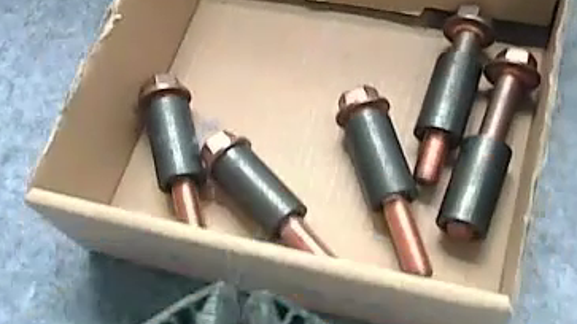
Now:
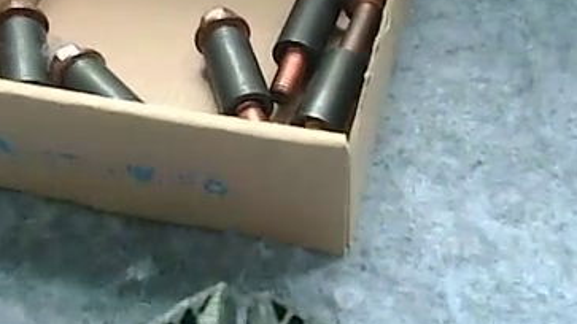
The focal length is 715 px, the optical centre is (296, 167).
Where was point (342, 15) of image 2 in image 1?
[483, 79]
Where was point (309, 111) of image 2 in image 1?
[455, 212]
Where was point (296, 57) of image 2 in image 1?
[438, 141]
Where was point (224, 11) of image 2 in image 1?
[365, 91]
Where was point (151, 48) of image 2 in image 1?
[289, 114]
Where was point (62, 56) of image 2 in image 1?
[213, 147]
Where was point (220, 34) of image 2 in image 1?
[362, 118]
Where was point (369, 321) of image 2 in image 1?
out of view
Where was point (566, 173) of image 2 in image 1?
out of view
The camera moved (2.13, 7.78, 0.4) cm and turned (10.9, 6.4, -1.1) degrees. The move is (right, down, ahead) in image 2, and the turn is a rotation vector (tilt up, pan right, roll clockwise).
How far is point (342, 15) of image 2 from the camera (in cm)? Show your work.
Same point in image 1: (483, 79)
Lens distortion: small
Corrected for the turn = (483, 79) rotated by (-10.9, -6.4, 1.1) degrees = (399, 219)
Parallax in y = 219 − 15 = 204 px
Pixels from centre = 219 − 167 = 52 px
Depth = (focal length × move down − pixels from centre × move ahead) ÷ parallax = (715 × 7.78 − 52 × 0.4) ÷ 204 = (5562.7 − 20.8) ÷ 204 = 5541.9 ÷ 204 = 27.2 cm
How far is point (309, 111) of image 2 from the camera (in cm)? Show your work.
Same point in image 1: (455, 212)
Lens distortion: small
Corrected for the turn = (455, 212) rotated by (-10.9, -6.4, 1.1) degrees = (374, 352)
Parallax in y = 352 − 111 = 241 px
Pixels from centre = 352 − 167 = 185 px
Depth = (focal length × move down − pixels from centre × move ahead) ÷ parallax = (715 × 7.78 − 185 × 0.4) ÷ 241 = (5562.7 − 74) ÷ 241 = 5488.7 ÷ 241 = 22.8 cm
